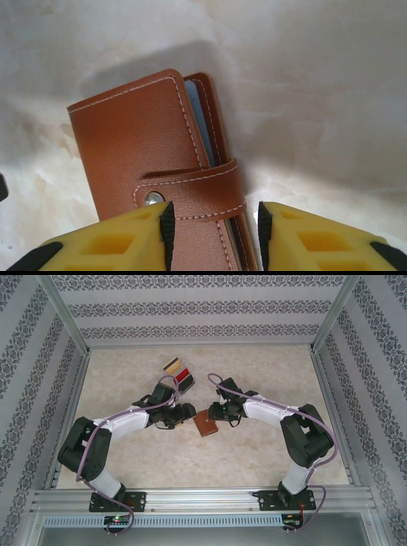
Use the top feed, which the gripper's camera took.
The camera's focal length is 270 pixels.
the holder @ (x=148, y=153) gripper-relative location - left by 2.9 cm, up by 0.8 cm and forward by 2.7 cm
